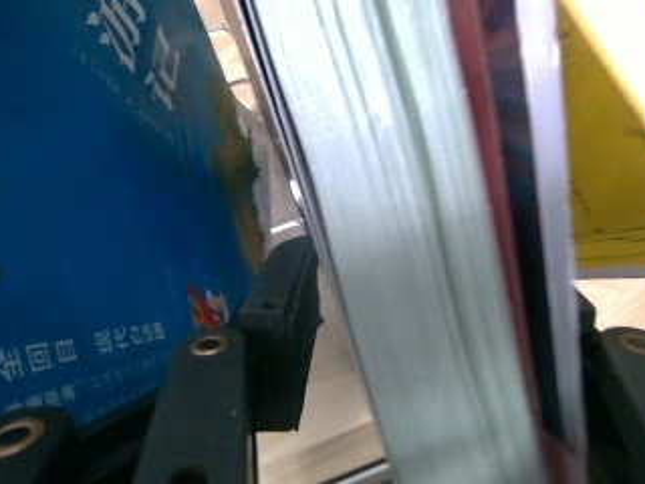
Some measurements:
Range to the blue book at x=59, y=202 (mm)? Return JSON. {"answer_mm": 92}
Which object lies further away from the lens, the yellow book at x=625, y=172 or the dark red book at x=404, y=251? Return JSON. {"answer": "yellow book"}
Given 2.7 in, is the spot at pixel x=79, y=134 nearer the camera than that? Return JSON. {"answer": false}
